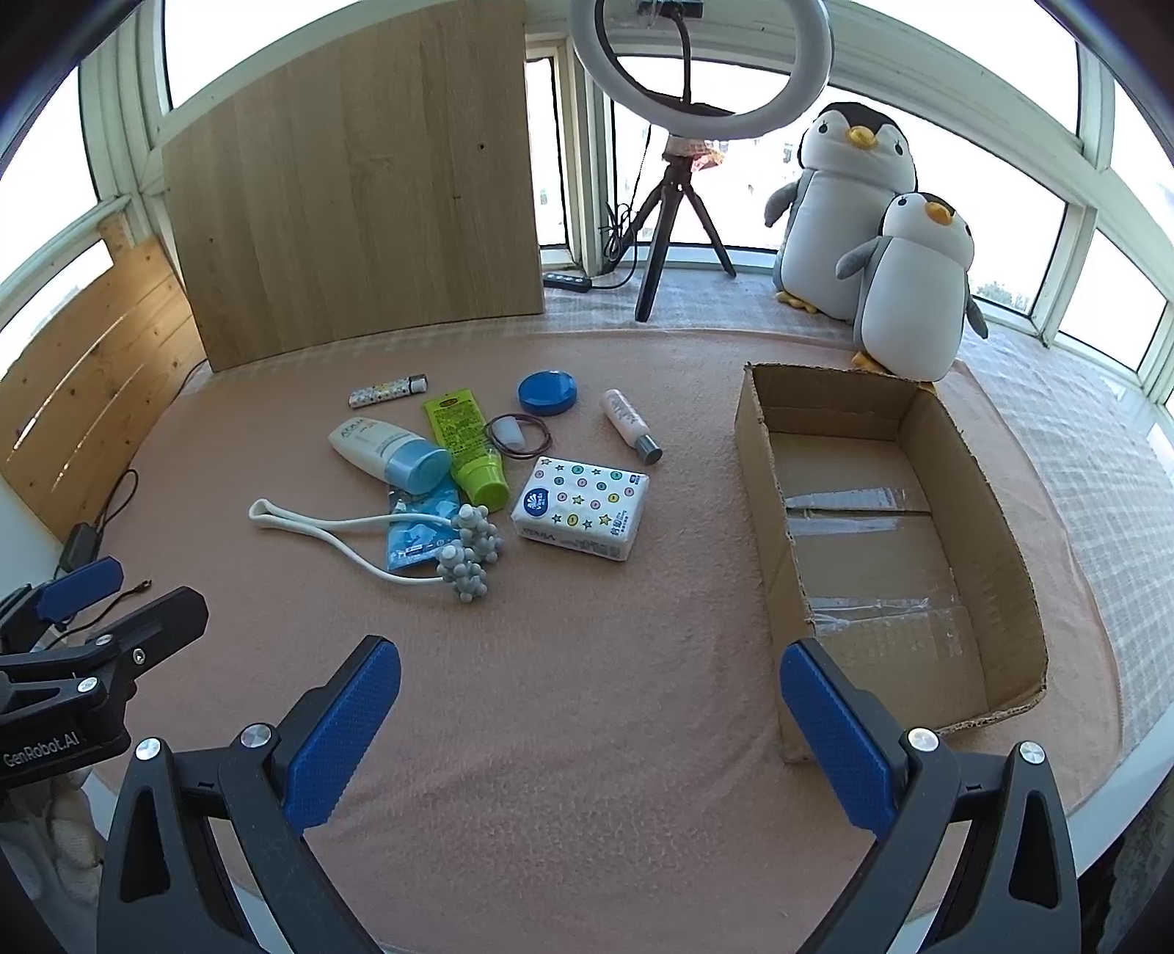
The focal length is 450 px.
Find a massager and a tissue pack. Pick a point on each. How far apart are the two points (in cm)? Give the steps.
Massager: pixel (462, 570), depth ≈ 25.4 cm
Tissue pack: pixel (584, 506), depth ≈ 27.7 cm
Difference across the image ≈ 7.9 cm
Depth difference = 27.7 - 25.4 = 2.3 cm
Distance = sqrt(difference across the image^2 + depth difference^2) = sqrt(7.9^2 + 2.3^2) = 8.2 cm
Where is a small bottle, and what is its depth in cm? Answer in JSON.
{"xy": [632, 425], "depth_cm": 33.5}
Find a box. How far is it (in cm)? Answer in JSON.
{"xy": [888, 544], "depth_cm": 27.1}
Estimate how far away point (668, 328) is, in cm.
45.3
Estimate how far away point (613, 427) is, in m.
0.360
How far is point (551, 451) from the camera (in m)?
0.347
